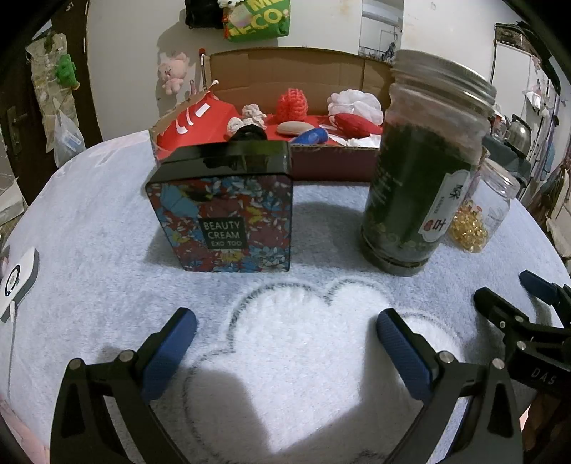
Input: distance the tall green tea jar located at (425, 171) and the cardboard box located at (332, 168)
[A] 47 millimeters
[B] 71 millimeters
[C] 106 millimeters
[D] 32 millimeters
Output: C
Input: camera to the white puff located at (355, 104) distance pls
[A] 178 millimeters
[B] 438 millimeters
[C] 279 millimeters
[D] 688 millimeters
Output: C
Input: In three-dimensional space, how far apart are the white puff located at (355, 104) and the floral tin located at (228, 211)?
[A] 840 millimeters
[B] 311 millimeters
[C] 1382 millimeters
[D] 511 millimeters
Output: B
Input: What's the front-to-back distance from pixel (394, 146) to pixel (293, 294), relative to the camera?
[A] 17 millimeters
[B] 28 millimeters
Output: B
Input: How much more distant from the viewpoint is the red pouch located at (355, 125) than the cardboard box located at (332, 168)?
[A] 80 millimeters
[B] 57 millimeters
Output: A
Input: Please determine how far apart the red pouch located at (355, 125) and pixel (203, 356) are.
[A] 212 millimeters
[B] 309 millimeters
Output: B
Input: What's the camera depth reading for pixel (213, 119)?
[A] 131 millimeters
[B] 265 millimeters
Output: B
